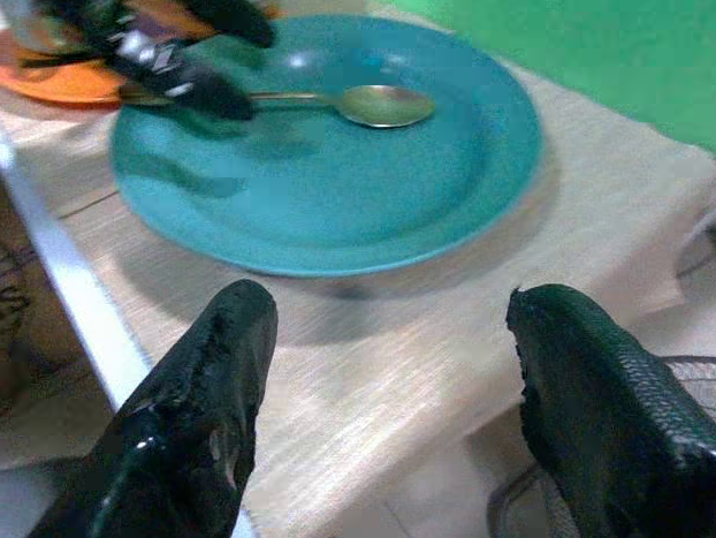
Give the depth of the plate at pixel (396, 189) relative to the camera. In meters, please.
Depth: 0.252m.
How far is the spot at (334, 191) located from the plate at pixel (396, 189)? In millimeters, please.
Around 34mm, point to point.
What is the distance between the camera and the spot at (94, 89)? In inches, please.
The spot at (94, 89) sits about 12.6in away.
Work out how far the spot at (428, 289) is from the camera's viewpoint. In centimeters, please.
Depth: 22.2cm.
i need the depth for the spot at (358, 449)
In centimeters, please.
Estimated at 18.0cm.
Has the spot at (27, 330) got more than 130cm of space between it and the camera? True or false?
false
